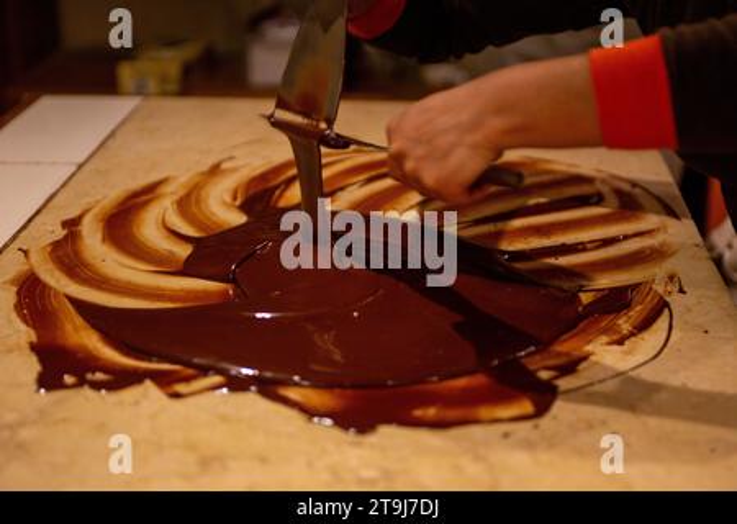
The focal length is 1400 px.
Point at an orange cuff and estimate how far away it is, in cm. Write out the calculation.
Location: (634, 95)
Endpoints: (624, 46), (646, 148)
Apparent span = sqrt((646 - 624)^2 + (148 - 46)^2) = 104 px
True span: about 9.4 cm
Depth = focal length * true span / apparent span = 1400 * 9.4 / 104 = 126.5 cm
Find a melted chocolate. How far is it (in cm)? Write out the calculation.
Location: (346, 328)
Endpoints: (27, 323), (655, 318)
Apparent span = sqrt((655 - 27)^2 + (323 - 318)^2) = 628 px
True span: about 62.6 cm
Depth = focal length * true span / apparent span = 1400 * 62.6 / 628 = 139.6 cm
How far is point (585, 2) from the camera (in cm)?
174.5
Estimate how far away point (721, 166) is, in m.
1.47
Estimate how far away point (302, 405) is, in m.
1.31
